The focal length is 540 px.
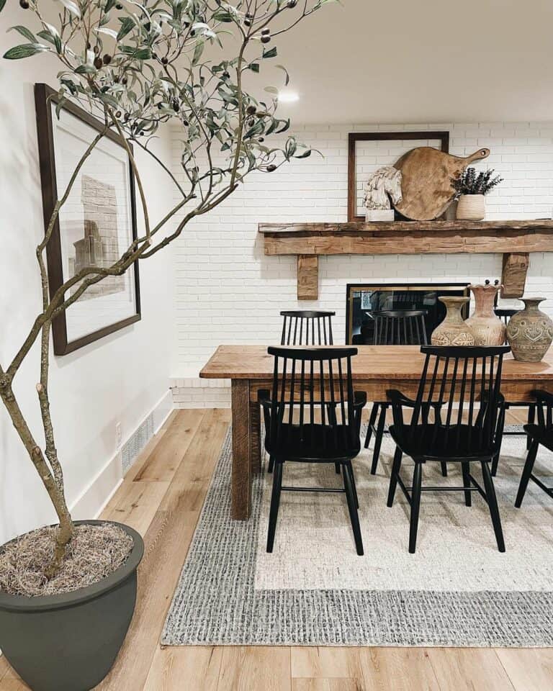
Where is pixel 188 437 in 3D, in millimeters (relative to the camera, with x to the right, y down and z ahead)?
(-645, 676, 3949)

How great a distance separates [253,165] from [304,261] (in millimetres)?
2895

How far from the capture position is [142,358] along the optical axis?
3723 mm

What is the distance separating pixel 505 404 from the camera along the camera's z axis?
2828 millimetres

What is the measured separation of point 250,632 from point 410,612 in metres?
0.60

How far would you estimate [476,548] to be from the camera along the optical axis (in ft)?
8.02

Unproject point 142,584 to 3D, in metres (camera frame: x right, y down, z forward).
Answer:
(-0.55, 0.97, 2.20)

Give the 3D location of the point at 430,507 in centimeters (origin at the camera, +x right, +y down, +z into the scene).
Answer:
(81, 85, 282)

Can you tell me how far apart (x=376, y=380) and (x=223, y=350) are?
3.12 ft

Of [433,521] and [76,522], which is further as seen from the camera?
[433,521]

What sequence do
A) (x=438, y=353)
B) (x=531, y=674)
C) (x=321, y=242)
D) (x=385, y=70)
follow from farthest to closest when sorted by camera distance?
(x=321, y=242) > (x=385, y=70) > (x=438, y=353) > (x=531, y=674)

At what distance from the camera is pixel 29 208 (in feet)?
6.79

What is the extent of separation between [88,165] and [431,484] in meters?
2.51

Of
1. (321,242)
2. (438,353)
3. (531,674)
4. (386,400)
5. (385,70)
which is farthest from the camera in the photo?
(321,242)

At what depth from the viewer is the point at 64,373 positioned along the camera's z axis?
2.40 m

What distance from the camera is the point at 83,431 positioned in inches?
103

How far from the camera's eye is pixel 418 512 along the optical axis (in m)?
2.49

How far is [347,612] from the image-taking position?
2010mm

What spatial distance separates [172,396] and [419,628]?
3.08 meters

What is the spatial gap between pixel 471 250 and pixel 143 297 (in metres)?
2.65

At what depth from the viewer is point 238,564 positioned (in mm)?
2320

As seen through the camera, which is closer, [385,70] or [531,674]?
[531,674]

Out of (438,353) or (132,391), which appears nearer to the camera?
(438,353)
